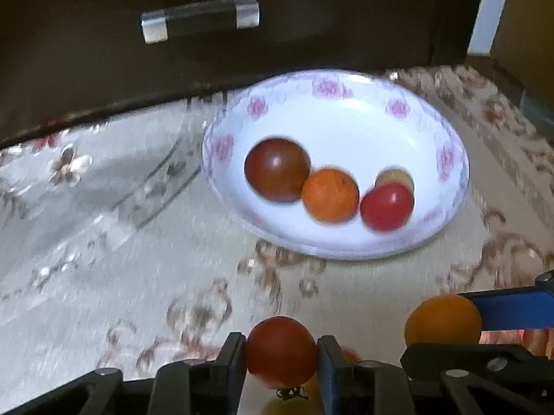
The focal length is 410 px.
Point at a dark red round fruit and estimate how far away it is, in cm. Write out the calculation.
Location: (276, 163)
Opposite edges: (246, 157), (305, 180)
Span in pixels = sqrt((305 - 246)^2 + (180 - 157)^2) = 63 px
Physical span ≈ 3.9 cm
Distance from the camera = focal length * physical span / span in pixels = 410 * 3.9 / 63 = 25.4 cm
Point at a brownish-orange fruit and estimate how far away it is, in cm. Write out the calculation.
Location: (330, 193)
Opposite edges: (302, 195), (359, 195)
Span in pixels = 359 - 302 = 57 px
Physical span ≈ 3.4 cm
Distance from the camera = focal length * physical span / span in pixels = 410 * 3.4 / 57 = 24.5 cm
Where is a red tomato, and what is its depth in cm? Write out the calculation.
Location: (279, 349)
Opposite edges: (281, 316), (281, 389)
Span in pixels = 389 - 316 = 73 px
Physical span ≈ 2.6 cm
Distance from the camera = focal length * physical span / span in pixels = 410 * 2.6 / 73 = 14.6 cm
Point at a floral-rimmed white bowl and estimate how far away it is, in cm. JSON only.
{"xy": [360, 124], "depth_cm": 30.3}
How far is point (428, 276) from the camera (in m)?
0.24
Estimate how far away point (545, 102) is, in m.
0.68
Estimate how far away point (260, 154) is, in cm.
23.9
